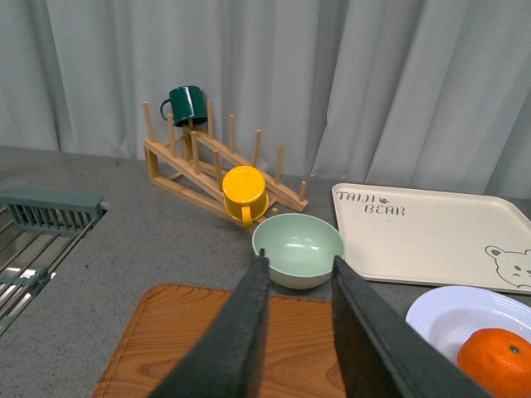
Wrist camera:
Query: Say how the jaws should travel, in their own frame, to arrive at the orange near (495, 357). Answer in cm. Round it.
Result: 23 cm right; 24 cm down; 13 cm forward
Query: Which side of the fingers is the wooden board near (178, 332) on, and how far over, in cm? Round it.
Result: 12 cm left
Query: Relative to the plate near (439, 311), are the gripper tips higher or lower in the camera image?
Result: higher
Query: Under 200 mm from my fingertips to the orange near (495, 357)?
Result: no
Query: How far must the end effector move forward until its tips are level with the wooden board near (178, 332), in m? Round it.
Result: 0.19 m
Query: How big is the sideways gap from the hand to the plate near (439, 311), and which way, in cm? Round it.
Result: 22 cm right
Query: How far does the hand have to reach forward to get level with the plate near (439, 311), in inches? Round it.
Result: 9 in
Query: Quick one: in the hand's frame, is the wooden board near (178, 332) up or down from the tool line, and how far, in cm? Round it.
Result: 27 cm down
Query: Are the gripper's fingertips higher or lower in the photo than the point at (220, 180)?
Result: lower
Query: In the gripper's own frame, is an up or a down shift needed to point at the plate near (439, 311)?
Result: down
